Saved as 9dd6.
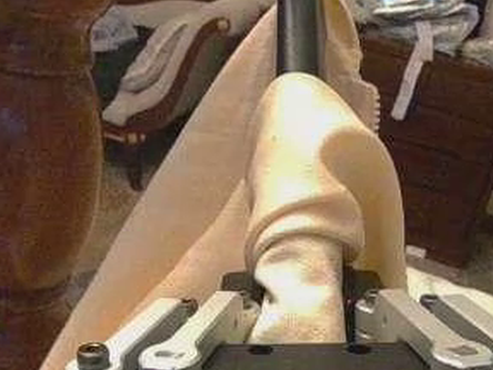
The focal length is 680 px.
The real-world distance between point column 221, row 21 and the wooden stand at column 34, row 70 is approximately 242 cm.
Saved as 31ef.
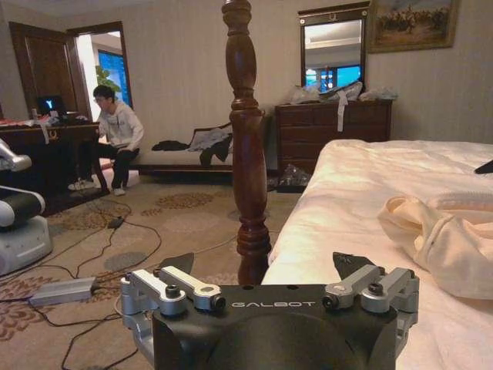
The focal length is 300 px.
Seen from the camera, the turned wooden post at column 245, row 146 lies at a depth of 82 cm.
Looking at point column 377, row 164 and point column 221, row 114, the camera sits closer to point column 377, row 164.
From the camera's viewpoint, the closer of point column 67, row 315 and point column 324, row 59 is point column 67, row 315.
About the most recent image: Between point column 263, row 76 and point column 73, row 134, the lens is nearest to point column 73, row 134.
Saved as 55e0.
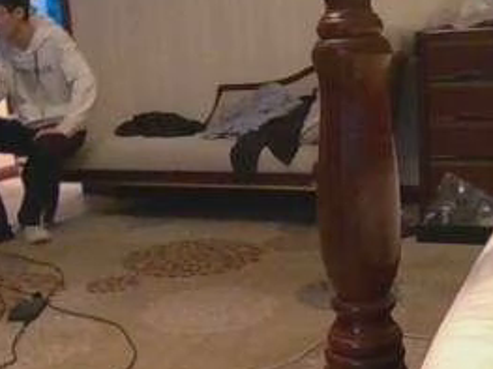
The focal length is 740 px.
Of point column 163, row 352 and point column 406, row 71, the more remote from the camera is point column 406, row 71.
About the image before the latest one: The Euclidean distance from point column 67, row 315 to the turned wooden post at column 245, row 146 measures 117 cm.
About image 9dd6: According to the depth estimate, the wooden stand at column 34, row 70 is 33 cm from the camera.
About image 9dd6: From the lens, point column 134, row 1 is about 346 cm away.
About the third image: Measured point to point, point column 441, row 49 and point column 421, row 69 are 13 cm apart.
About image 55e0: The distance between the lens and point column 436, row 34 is 326 cm.
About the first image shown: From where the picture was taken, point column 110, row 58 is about 305 cm away.
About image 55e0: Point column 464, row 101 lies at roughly 326 cm from the camera.
